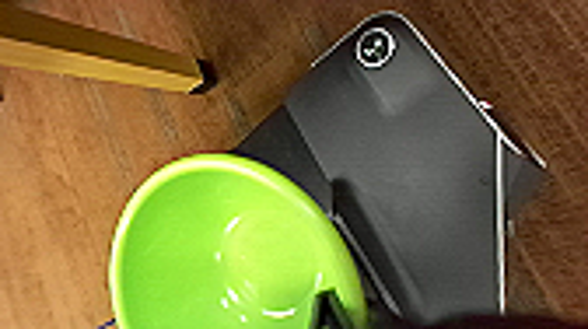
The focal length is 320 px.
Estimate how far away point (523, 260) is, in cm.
60.6
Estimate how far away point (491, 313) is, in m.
0.287
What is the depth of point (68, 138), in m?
1.482
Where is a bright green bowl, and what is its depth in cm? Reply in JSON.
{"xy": [229, 250], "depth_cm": 16.9}
